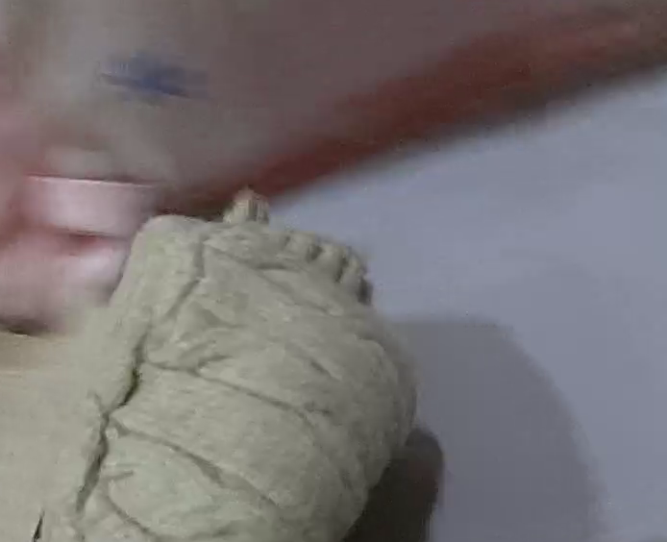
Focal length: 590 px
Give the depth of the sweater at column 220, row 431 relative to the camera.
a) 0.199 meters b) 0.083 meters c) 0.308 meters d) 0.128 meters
b
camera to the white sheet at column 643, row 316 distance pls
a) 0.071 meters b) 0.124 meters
b
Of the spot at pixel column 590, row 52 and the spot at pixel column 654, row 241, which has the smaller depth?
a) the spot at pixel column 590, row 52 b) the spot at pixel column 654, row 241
b
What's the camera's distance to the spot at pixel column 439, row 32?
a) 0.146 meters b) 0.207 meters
a
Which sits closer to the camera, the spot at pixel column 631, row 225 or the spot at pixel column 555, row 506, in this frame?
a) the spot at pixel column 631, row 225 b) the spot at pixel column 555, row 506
b
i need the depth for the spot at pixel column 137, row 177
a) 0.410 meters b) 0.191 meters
b
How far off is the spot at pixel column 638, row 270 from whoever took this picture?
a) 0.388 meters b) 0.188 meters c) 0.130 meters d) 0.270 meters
c
